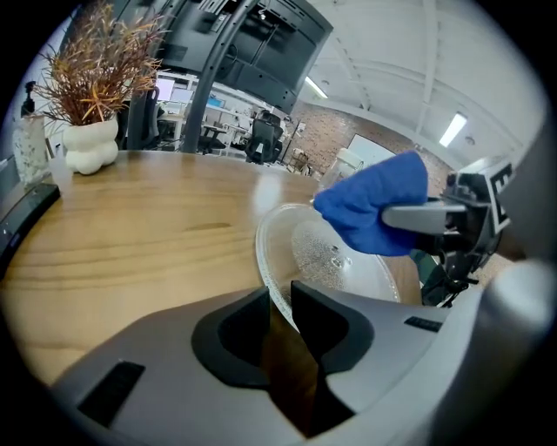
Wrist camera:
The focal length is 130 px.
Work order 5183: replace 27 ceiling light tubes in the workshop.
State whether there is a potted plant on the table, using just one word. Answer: Yes
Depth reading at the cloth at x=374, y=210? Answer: around 12.9 centimetres
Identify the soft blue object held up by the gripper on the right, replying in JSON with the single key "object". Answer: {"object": "cloth"}
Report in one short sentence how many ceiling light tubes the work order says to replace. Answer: The work order says to replace 27 ceiling light tubes.
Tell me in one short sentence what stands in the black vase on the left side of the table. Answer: The vase is actually white, and it holds a reddish-brown plant.
